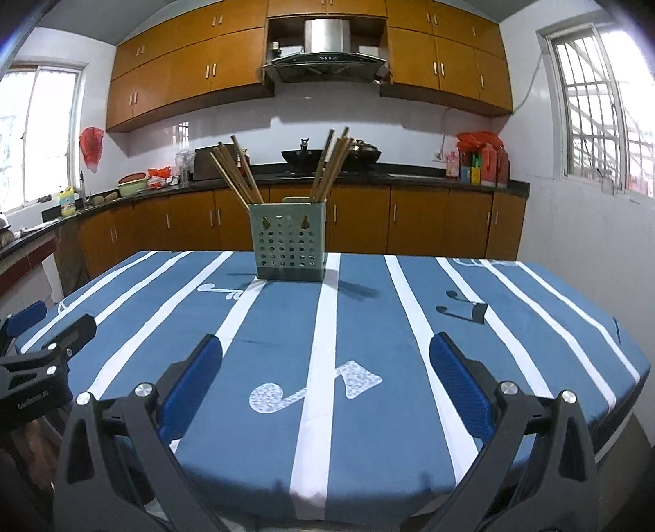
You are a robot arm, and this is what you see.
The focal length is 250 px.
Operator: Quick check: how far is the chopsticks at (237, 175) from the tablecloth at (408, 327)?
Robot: 35.7 cm.
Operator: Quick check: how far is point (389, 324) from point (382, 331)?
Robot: 1.9 cm.
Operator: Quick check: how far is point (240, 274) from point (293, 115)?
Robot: 184.0 cm.
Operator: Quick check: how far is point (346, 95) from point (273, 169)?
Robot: 89.8 cm.
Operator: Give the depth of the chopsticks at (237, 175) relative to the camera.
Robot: 38.1 cm.
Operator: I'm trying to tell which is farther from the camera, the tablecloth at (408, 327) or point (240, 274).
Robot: Point (240, 274).
